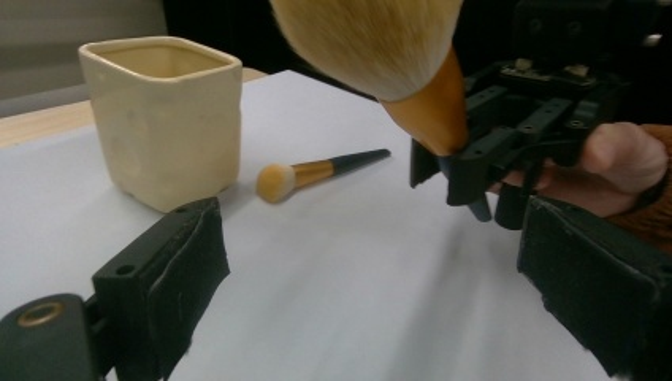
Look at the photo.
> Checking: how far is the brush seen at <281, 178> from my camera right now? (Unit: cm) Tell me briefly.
About 29 centimetres.
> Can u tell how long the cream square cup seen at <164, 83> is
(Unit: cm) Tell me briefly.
I'd say 13 centimetres.
